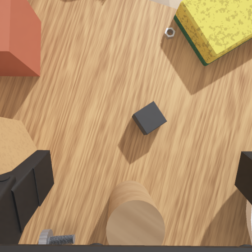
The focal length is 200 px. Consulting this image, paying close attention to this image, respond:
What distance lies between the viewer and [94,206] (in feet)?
0.62

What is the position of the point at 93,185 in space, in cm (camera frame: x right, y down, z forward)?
(-3.2, 5.8, 19.2)

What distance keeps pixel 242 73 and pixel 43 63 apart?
206 mm

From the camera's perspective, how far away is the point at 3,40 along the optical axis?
0.461ft

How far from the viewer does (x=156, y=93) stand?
0.659ft

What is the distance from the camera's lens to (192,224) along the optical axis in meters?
0.19

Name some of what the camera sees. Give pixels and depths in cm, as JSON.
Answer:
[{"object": "bolt", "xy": [55, 240], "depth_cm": 17.6}, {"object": "cylinder", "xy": [133, 217], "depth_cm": 13.0}, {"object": "nut", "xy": [171, 31], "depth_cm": 20.3}, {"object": "sponge", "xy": [215, 26], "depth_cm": 18.1}, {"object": "cube", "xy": [149, 118], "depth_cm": 17.6}]

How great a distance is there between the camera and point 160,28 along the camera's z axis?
20.6 centimetres

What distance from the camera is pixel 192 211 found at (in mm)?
195

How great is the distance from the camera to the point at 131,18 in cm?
20.5

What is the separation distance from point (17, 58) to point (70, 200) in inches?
5.25

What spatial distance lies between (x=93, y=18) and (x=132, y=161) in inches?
5.99

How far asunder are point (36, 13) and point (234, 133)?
23.7 centimetres

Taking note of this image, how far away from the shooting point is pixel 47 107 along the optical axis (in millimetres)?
195

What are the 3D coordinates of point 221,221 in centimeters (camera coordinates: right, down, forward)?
(9.5, 9.5, 19.5)
